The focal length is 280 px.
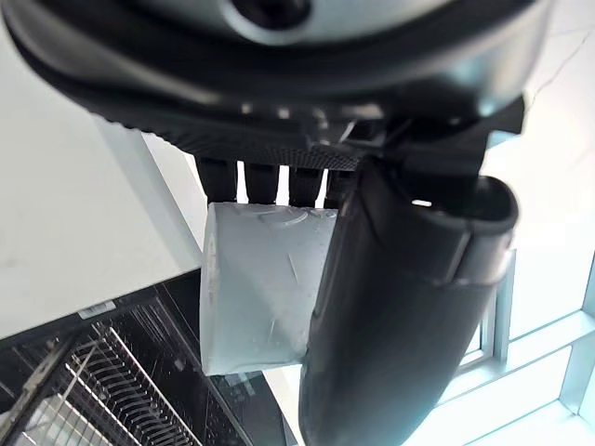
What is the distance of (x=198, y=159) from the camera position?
11.0 centimetres

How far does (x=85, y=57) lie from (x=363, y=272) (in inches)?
2.26

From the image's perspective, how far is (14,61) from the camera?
0.33 metres

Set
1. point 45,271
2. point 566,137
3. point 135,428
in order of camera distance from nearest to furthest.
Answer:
point 45,271 < point 135,428 < point 566,137

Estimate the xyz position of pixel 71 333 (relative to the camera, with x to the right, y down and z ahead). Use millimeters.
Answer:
(-414, 172, 484)

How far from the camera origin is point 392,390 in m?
0.07

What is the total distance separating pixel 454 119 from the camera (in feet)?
0.16

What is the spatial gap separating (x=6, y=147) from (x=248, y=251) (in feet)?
1.58

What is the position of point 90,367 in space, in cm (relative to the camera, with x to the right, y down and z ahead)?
(-41.0, 24.9, 52.2)

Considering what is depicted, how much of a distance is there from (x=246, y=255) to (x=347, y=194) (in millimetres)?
51

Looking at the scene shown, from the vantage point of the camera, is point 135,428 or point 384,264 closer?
point 384,264

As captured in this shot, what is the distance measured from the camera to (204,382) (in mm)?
600

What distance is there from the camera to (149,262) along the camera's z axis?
461mm

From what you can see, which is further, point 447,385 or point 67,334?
point 67,334

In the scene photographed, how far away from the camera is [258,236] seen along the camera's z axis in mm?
103

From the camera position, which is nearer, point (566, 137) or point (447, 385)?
point (447, 385)

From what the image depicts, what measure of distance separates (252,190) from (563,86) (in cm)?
105.7

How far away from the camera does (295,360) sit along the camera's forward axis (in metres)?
0.10

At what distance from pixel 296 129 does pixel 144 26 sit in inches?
1.00

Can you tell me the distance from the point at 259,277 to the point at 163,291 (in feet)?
1.52

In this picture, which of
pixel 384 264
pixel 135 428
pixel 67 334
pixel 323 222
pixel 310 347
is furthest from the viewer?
pixel 135 428

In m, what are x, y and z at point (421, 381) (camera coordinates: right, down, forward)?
(0.025, 0.033, 0.063)

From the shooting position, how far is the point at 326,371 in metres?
0.07
